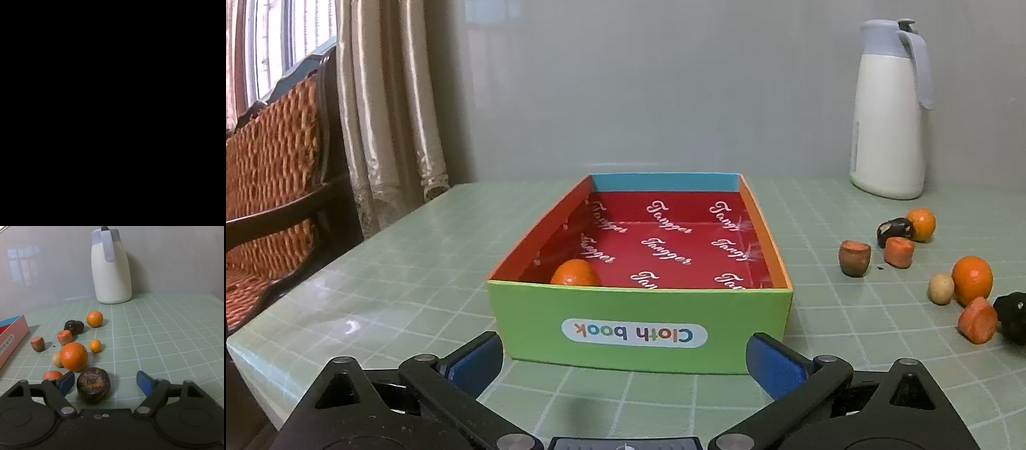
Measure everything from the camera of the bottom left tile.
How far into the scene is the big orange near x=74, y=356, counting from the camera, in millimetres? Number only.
160
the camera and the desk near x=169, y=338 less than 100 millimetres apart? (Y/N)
N
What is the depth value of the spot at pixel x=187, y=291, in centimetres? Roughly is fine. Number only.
48
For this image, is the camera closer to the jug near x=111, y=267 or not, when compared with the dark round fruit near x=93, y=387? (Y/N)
N
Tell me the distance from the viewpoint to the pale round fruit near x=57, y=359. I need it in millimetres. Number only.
179
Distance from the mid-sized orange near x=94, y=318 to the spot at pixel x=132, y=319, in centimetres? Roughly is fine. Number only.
9
